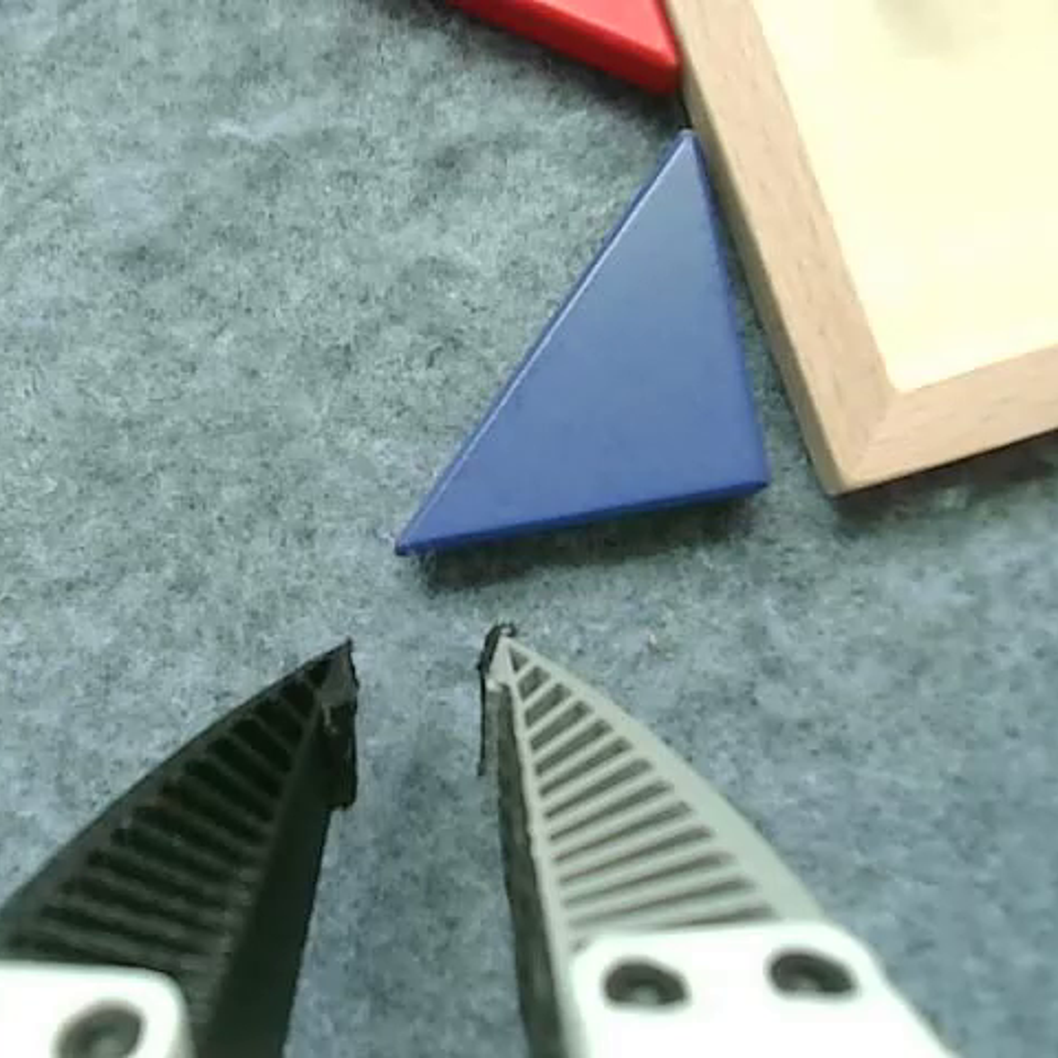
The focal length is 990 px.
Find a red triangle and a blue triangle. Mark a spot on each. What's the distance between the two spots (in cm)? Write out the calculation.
Red triangle: at (622, 38), depth: about 12.9 cm
Blue triangle: at (622, 413), depth: about 12.5 cm
Offset in the image plane: about 4.9 cm
Depth offset = 12.9 - 12.5 = 0.4 cm
Straight-line distance = sqrt(offset in the image plane^2 + depth offset^2) = sqrt(4.9^2 + 0.4^2) = 4.9 cm
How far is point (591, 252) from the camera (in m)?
0.137
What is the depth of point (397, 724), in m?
0.136
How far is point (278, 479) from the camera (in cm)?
14.1
